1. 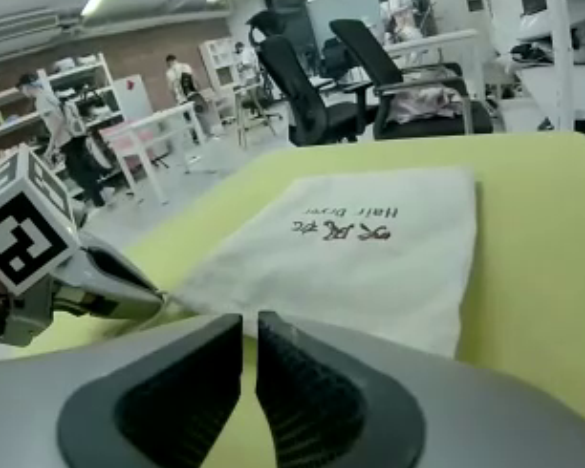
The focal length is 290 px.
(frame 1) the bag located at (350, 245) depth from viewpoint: 26.9 centimetres
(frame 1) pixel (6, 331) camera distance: 17.1 centimetres
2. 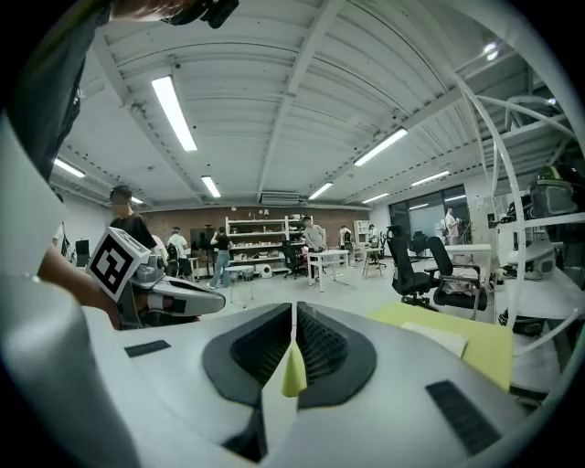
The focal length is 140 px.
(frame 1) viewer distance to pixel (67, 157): 270.0 centimetres
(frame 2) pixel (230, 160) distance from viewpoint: 258.0 centimetres
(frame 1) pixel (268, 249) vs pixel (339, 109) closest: pixel (268, 249)
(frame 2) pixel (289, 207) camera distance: 502.0 centimetres
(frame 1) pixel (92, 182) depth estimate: 294.4 centimetres
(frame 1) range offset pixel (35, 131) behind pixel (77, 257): 268.6 centimetres
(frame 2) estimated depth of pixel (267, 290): 296.8 centimetres
